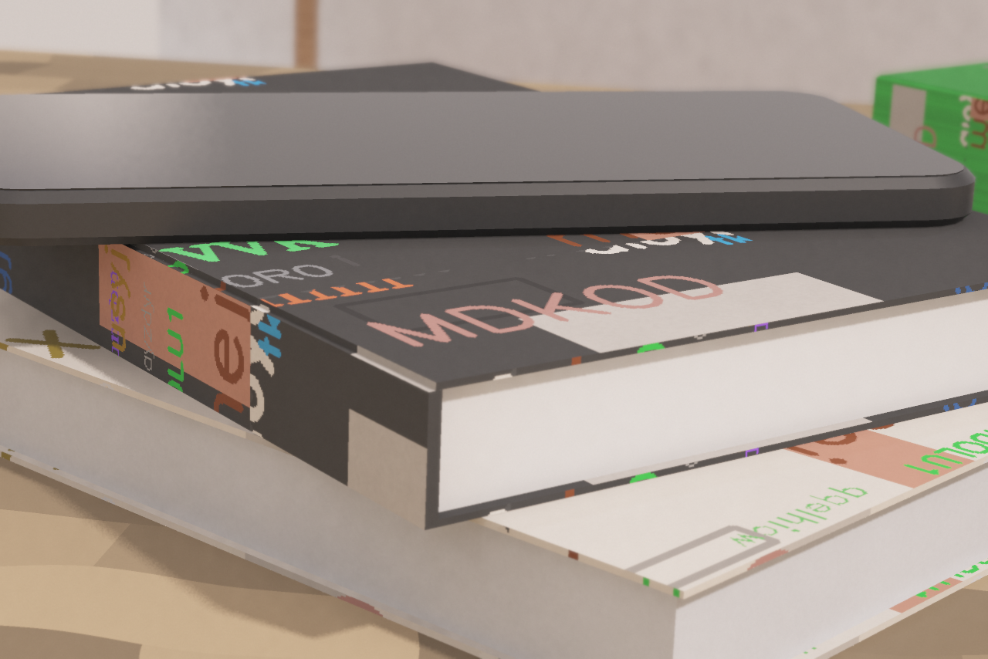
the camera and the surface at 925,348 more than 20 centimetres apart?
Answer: Yes.
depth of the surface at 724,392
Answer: 29.2 centimetres.
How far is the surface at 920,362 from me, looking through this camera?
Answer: 31.3 centimetres.
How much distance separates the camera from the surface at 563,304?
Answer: 29.5 centimetres.
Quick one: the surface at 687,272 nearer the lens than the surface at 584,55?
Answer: Yes.
